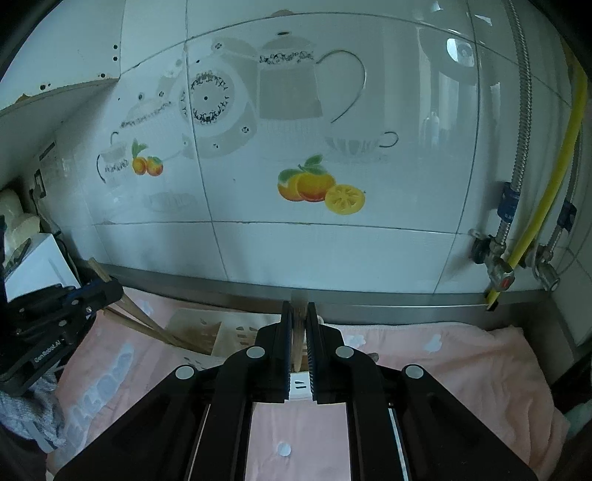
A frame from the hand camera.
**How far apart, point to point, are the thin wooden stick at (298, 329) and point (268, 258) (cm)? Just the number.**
20.5

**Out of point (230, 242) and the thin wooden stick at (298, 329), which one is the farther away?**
point (230, 242)

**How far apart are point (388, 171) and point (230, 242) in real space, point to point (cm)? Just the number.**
22.5

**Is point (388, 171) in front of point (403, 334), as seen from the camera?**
yes

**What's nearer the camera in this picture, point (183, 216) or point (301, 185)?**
point (301, 185)

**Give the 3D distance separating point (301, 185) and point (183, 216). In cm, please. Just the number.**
17.8

